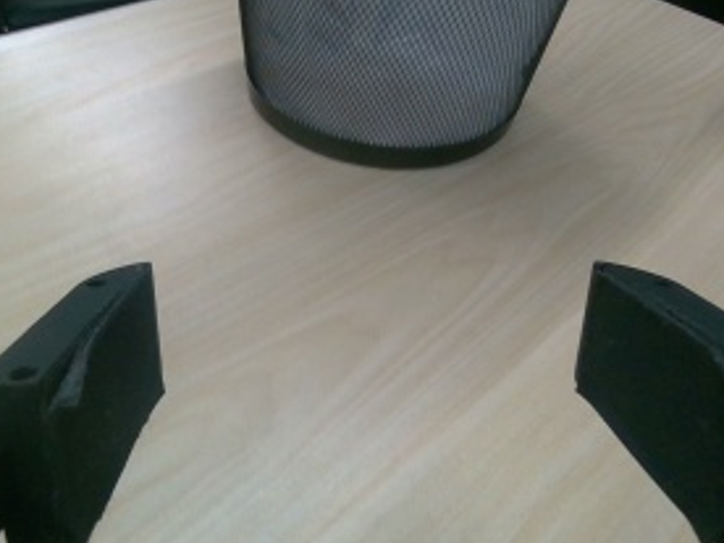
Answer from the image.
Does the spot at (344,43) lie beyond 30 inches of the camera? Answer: No.
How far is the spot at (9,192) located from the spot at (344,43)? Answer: 7.6 inches.
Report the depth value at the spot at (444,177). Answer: 13.5 inches.
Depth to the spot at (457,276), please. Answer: 11.5 inches.
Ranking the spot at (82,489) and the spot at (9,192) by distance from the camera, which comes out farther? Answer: The spot at (9,192).
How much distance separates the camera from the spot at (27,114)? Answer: 13.0 inches.
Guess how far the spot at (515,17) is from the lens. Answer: 11.4 inches.
